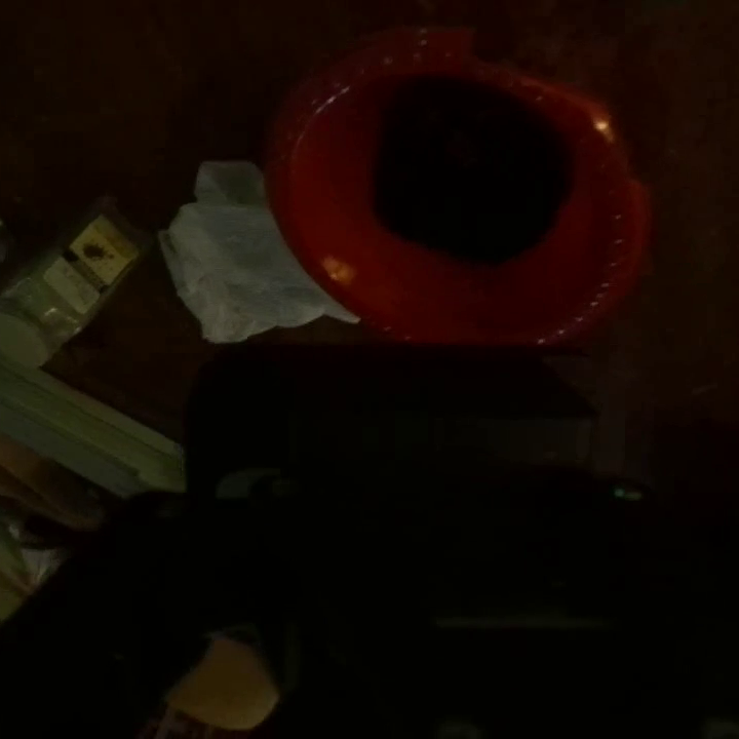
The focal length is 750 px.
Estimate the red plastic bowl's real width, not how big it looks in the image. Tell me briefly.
0.148 m or so.
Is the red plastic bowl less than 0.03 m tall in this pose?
no
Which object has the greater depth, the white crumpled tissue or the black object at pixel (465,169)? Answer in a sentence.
The white crumpled tissue is further away.
